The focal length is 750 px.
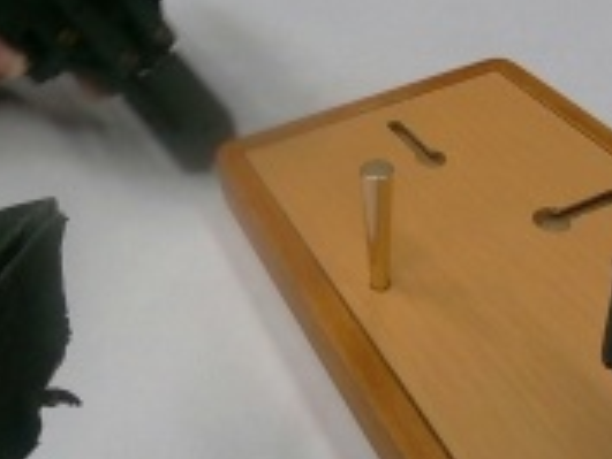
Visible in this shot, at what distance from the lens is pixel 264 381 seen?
214 millimetres

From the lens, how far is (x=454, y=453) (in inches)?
6.89

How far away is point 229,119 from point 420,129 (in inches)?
3.33

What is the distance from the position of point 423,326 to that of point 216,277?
7.5cm

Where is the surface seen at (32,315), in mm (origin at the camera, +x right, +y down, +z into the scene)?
(-31, 10, 83)

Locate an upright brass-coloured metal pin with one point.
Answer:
[375, 222]

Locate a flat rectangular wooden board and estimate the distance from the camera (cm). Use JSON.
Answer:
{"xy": [496, 370], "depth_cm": 19.2}

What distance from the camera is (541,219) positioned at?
0.238m

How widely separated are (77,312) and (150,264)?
0.096 feet

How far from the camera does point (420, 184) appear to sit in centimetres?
24.9

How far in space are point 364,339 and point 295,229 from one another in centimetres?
4.9

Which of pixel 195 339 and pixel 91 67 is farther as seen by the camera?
pixel 91 67

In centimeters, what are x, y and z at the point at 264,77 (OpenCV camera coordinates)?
(-1.9, -6.9, 33.7)

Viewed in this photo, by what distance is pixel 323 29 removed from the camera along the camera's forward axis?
14.40 inches

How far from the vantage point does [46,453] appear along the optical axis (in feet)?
0.661

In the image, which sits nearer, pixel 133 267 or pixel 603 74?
pixel 133 267

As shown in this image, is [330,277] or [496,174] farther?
[496,174]

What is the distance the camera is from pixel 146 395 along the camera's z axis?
8.40 inches

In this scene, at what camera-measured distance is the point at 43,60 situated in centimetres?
25.7
